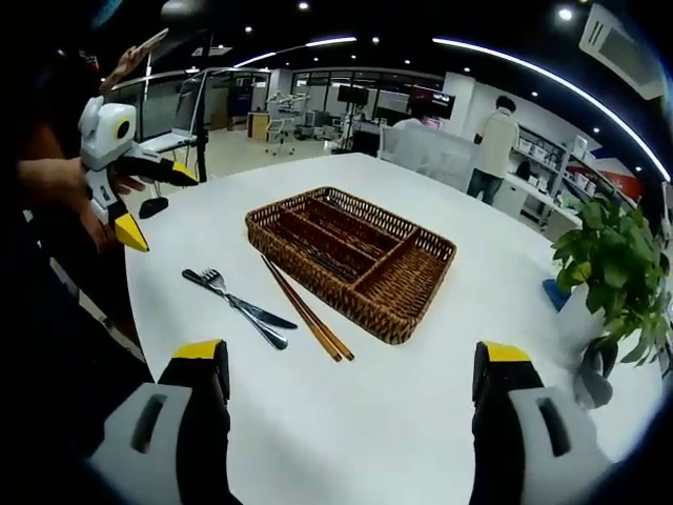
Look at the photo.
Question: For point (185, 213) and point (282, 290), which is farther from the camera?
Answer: point (185, 213)

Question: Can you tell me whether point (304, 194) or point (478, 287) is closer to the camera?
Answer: point (478, 287)

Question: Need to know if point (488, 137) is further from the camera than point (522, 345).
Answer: yes

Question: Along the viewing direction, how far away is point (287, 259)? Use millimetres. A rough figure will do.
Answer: 341

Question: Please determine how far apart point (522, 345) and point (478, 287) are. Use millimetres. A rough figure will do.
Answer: 158

